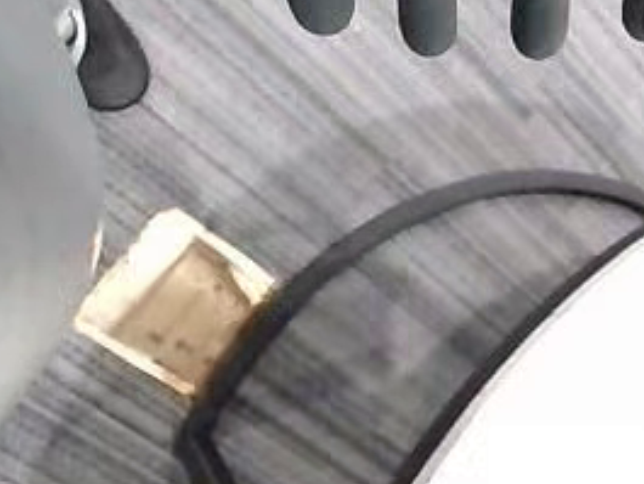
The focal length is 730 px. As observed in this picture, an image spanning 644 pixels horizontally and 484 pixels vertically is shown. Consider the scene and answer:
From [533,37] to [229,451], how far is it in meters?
0.453

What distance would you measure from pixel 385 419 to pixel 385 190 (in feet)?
0.618

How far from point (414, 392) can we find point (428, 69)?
0.276 m

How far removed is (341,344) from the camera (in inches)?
23.79

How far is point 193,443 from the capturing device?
56.8 cm

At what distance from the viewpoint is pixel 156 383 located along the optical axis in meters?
0.587

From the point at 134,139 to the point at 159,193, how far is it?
1.65 inches

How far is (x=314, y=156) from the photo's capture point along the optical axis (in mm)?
611

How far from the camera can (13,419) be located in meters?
0.571

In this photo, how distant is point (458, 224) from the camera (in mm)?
623

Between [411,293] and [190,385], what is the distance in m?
0.180

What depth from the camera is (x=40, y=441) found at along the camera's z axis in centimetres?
57.4

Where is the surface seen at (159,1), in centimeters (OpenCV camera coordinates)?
(-11.5, -17.8, 58.7)

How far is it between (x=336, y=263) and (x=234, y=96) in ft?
0.495

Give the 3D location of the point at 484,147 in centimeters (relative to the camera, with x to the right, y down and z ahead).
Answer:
(14.2, -8.4, 63.6)

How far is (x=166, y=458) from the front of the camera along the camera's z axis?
59.0 cm

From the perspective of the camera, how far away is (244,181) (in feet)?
1.969

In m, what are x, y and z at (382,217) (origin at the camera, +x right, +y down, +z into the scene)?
(0.050, -0.020, 0.611)
